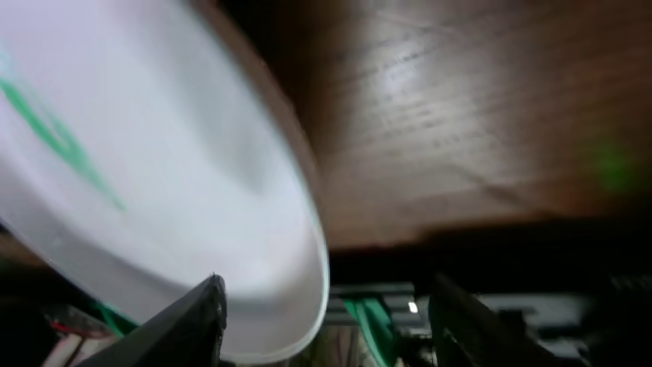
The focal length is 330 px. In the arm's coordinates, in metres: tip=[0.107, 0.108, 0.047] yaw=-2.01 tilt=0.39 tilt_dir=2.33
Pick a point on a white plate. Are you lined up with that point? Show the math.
White plate: at (153, 184)
Where the gripper would land: (346, 158)
Gap right in the picture ~ -0.096 m
Gap up in the picture ~ -0.028 m
Picture right, in the arm's axes = (cos(yaw), sin(yaw)) = (cos(-2.01), sin(-2.01)) = (-0.425, -0.905)
Picture up, in the arm's axes = (-sin(yaw), cos(yaw)) = (0.905, -0.425)
Move = gap right * picture right + gap up * picture up = -0.096 * (-0.425, -0.905) + (-0.028) * (0.905, -0.425) = (0.015, 0.099) m
Goal = tip + move = (0.107, 0.108) + (0.015, 0.099) = (0.122, 0.207) m
Distance to move = sqrt(0.015**2 + 0.099**2) = 0.100 m
Lined up (within 0.02 m)? 0.100 >= 0.02, so no
